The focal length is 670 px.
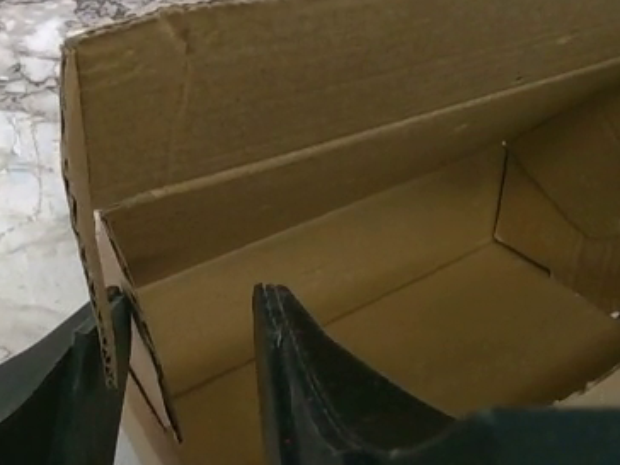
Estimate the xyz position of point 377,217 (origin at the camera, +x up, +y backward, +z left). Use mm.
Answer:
(6, -253, -24)

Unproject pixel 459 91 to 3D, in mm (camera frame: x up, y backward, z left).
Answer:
(31, -149, -32)

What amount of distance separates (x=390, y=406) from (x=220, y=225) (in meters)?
0.113

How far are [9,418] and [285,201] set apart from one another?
12.6 cm

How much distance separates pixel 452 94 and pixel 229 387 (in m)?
0.138

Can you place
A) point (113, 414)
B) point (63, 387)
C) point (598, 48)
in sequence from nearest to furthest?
point (63, 387)
point (113, 414)
point (598, 48)

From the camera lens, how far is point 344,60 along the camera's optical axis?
0.389 feet

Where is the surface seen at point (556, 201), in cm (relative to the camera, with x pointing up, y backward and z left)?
(1.1, -25.8, -8.9)

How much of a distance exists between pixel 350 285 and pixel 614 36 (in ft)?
0.418

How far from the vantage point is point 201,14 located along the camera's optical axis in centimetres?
9.4

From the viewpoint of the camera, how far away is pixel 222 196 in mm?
155

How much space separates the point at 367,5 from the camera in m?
0.109

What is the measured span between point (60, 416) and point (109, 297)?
47mm

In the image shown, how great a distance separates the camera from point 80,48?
8.8 centimetres

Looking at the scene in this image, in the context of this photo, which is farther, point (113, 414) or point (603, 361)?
point (603, 361)

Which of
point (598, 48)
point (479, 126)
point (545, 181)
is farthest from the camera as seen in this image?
point (545, 181)

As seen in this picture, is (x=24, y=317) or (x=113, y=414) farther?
(x=24, y=317)

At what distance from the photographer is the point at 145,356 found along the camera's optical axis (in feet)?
0.482

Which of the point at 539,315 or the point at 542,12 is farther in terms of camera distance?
the point at 539,315

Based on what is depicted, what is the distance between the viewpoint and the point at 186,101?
0.107m

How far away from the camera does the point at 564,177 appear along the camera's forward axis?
0.249m

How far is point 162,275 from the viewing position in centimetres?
21.4

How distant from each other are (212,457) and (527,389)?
11.0 cm
